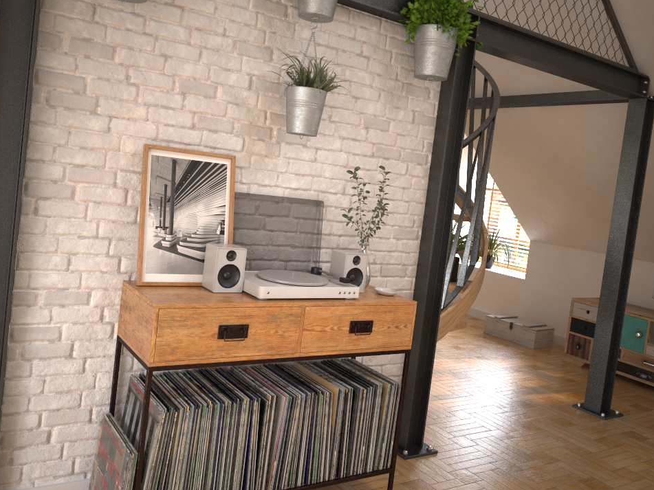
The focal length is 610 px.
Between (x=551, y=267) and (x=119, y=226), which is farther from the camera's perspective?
(x=551, y=267)

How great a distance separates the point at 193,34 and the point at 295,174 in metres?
0.80

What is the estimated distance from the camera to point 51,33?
2273mm

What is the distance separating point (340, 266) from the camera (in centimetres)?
289

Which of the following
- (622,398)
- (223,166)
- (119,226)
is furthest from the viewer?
(622,398)

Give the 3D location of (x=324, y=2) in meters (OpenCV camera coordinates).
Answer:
(-0.01, -1.06, 2.61)

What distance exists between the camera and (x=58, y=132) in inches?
92.2

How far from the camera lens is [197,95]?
8.61 ft

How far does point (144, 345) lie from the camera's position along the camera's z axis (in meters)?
2.26

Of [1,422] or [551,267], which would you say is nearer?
[1,422]

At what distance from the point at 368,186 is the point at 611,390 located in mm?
2778

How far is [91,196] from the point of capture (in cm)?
245

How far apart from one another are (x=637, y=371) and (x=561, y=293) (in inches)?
57.1

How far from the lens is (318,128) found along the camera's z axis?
118 inches

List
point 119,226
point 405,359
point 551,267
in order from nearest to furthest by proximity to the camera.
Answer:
point 119,226 → point 405,359 → point 551,267

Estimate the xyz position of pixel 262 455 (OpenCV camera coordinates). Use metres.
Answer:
(-0.27, 0.87, 2.57)

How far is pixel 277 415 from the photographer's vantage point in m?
2.63

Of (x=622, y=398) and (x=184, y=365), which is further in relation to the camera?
(x=622, y=398)

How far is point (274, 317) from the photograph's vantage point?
2.48 meters

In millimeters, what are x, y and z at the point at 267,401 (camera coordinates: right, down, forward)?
(-244, 643, 2550)

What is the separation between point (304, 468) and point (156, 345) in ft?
3.07

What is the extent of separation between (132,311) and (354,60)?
1631mm

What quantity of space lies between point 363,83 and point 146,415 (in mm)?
1881
